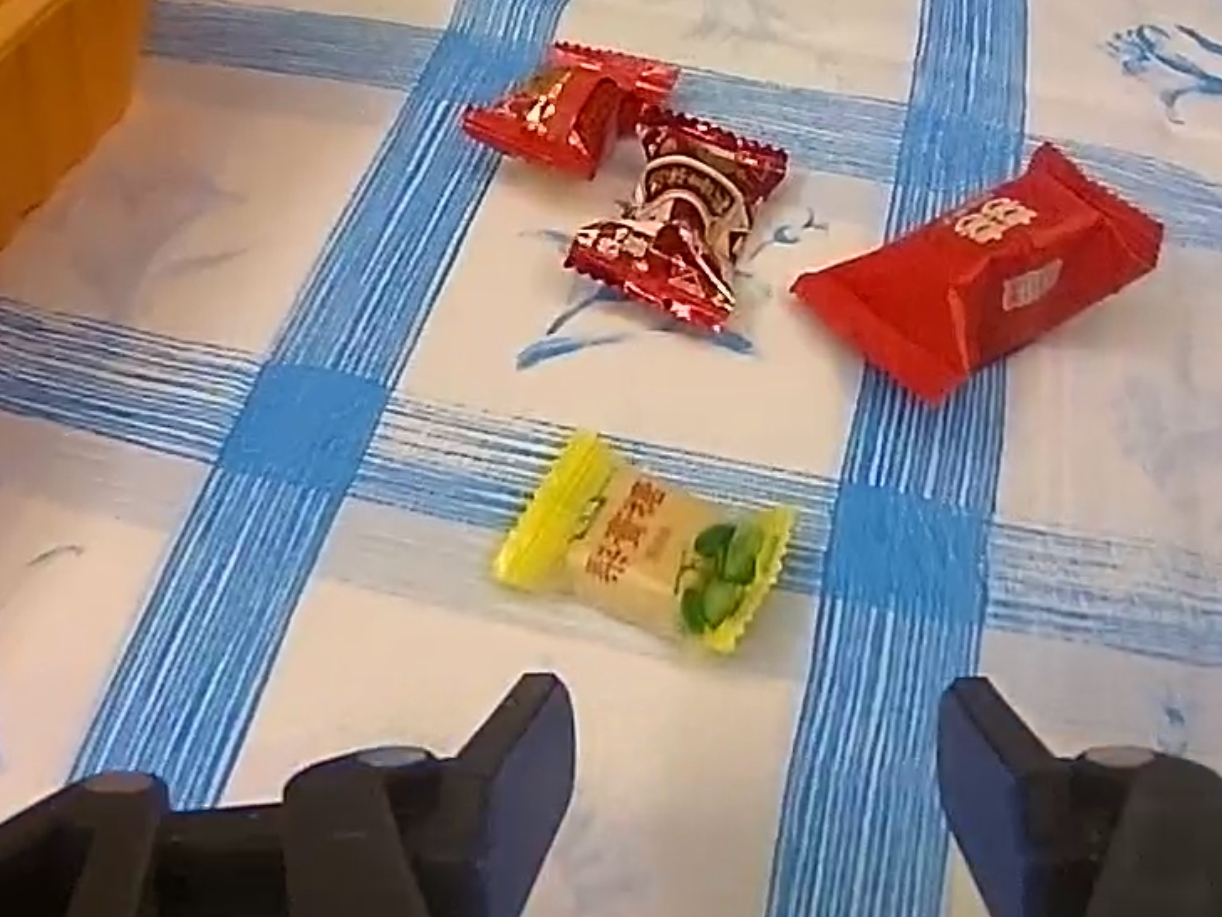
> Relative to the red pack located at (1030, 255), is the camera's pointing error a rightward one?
no
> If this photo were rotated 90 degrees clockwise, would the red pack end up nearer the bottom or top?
bottom
